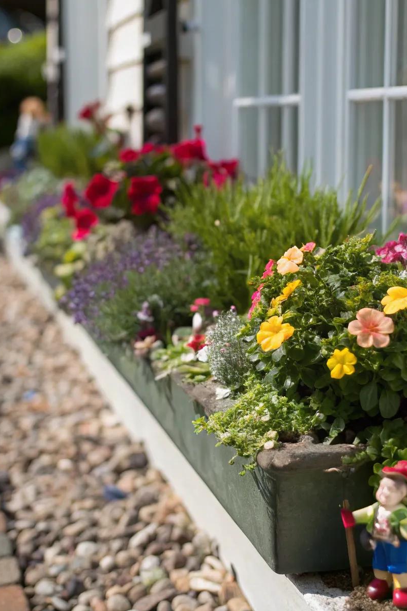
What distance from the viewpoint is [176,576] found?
8.30ft

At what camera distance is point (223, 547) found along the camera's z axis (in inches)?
101

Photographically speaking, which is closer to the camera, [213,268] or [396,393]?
[396,393]

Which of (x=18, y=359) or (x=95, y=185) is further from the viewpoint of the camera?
(x=18, y=359)

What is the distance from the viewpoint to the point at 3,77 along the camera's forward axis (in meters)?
10.7

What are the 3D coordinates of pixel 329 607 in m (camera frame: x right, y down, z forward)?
(0.27, 0.64, 1.71)

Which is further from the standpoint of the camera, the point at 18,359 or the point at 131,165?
the point at 18,359

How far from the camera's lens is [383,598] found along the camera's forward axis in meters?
1.73

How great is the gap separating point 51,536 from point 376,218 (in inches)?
63.1

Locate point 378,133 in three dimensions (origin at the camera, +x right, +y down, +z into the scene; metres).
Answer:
(0.61, -0.60, 2.77)

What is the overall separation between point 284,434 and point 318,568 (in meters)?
0.31

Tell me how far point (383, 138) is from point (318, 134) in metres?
0.33

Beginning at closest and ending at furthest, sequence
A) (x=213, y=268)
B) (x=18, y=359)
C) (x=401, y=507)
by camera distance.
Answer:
(x=401, y=507) → (x=213, y=268) → (x=18, y=359)

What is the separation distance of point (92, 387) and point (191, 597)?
2054 mm

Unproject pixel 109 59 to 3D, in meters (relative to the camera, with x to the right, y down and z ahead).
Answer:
(-0.68, -1.77, 5.71)

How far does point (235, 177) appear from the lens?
370cm

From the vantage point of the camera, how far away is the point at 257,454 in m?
1.79

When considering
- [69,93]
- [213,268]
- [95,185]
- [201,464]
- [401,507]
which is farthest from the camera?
[69,93]

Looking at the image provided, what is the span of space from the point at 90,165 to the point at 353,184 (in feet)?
9.01

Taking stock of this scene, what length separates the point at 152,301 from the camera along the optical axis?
9.03ft

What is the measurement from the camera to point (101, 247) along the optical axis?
12.5 ft

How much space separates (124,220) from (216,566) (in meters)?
1.91

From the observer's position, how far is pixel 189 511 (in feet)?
9.53
